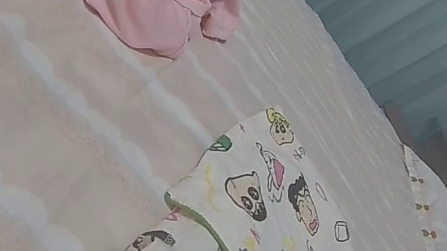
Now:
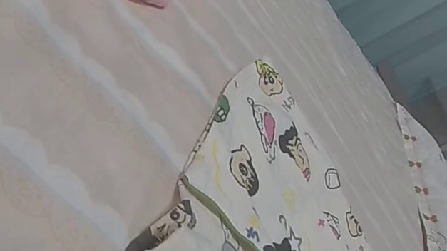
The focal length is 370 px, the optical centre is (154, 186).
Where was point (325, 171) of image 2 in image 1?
[334, 223]
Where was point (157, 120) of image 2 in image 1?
[163, 177]
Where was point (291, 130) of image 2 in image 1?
[300, 180]
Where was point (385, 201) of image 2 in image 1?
[393, 248]
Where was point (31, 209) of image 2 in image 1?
out of view
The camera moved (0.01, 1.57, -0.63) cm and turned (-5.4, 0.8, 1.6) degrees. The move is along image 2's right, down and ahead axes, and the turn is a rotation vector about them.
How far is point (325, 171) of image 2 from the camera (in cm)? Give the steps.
In image 1: (334, 223)
Lens distortion: too large to triangulate
Estimated depth: about 38.6 cm
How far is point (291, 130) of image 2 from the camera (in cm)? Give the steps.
In image 1: (300, 180)
Lens distortion: too large to triangulate
Estimated depth: about 35.7 cm
